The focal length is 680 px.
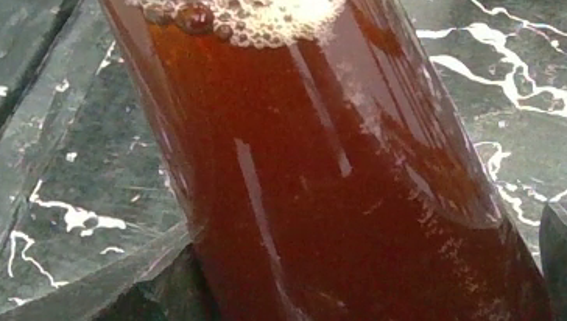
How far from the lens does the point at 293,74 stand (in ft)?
0.289

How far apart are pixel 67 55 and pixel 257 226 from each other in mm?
289

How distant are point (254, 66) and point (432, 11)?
0.296 m

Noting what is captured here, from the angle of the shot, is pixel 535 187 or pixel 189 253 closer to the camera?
pixel 189 253

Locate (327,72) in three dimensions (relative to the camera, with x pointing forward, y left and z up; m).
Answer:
(0.089, -0.006, 0.012)

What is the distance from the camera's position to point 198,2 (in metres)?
0.085

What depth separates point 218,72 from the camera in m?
0.089

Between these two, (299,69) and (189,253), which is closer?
(299,69)

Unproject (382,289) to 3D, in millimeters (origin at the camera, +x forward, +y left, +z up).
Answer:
(106, -16, -20)

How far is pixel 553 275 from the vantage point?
134mm

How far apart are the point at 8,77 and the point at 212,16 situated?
30.2cm

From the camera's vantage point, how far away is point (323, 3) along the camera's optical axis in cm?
8.6

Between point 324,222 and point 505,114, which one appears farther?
point 505,114

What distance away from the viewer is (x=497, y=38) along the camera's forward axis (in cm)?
35.4

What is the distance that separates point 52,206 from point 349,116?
0.262m

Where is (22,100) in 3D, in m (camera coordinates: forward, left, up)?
(0.354, 0.125, 0.030)

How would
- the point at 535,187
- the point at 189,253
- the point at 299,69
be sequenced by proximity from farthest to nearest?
the point at 535,187
the point at 189,253
the point at 299,69

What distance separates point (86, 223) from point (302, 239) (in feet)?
0.787

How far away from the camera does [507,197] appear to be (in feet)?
1.044

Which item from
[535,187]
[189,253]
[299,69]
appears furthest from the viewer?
[535,187]

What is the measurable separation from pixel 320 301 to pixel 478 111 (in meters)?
0.254

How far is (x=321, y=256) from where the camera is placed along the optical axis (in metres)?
0.102

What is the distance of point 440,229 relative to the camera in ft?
0.344
